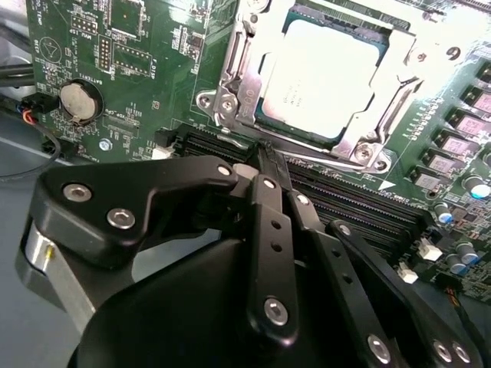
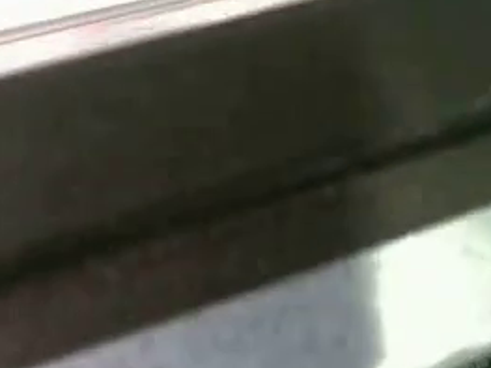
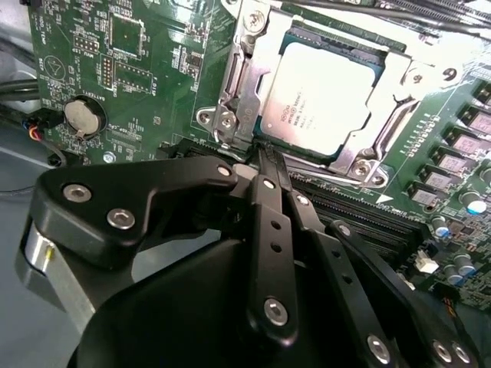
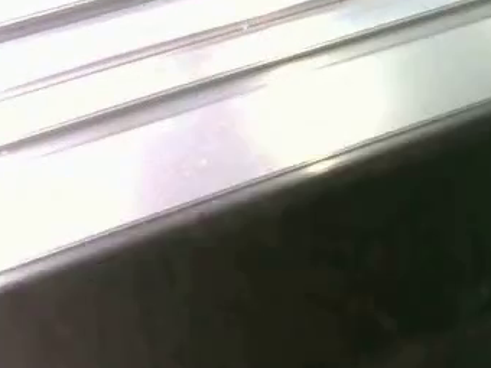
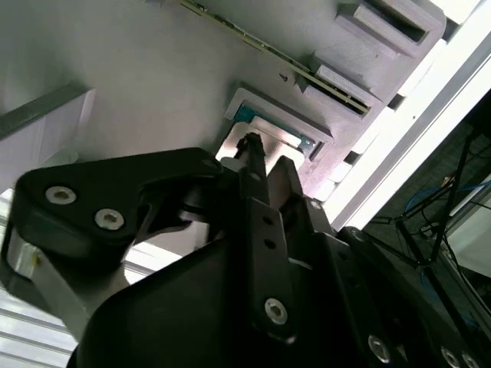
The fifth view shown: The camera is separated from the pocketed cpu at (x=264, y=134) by 15.8 centimetres.
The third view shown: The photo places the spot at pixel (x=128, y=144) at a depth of 17.8 centimetres.
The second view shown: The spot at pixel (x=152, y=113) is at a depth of 3.2 centimetres.
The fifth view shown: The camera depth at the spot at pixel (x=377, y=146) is 18.2 centimetres.
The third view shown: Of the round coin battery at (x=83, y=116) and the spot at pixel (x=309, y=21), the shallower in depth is the spot at pixel (x=309, y=21).
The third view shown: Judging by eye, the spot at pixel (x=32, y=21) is 15.0 centimetres from the camera.
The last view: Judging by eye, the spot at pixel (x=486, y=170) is 109.9 centimetres from the camera.
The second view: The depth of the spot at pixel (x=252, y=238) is 3.3 centimetres.
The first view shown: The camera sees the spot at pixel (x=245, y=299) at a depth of 6.8 centimetres.
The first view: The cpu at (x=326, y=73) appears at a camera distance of 12.9 centimetres.
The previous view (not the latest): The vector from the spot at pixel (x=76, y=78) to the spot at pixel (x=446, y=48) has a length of 13.4 centimetres.
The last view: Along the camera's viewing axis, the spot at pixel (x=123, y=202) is 7.9 centimetres out.
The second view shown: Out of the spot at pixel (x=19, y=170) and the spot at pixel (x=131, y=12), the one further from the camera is the spot at pixel (x=131, y=12).
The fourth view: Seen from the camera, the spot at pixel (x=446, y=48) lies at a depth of 21.5 centimetres.
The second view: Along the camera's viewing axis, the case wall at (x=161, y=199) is 3.1 centimetres out.
